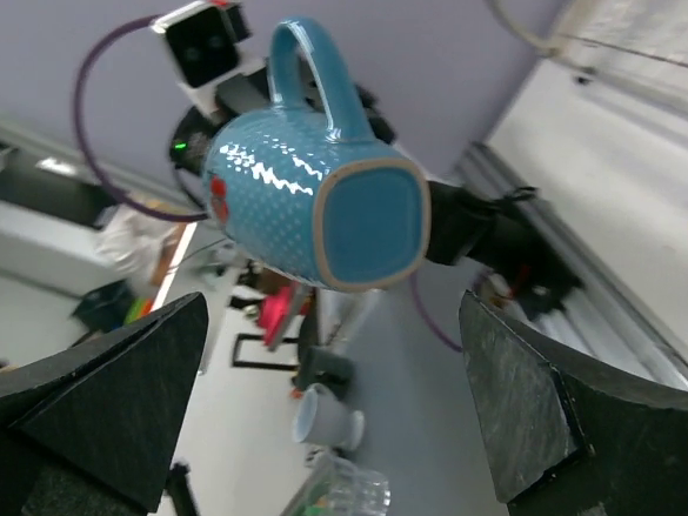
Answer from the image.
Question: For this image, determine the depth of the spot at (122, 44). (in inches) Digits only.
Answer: 26.2

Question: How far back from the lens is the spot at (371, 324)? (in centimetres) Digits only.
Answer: 89.6

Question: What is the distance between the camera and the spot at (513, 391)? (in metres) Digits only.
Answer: 0.100

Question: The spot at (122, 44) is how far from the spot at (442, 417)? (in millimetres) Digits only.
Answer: 687

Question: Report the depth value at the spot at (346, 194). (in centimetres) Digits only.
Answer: 15.9

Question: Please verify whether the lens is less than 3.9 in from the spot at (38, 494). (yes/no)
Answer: yes

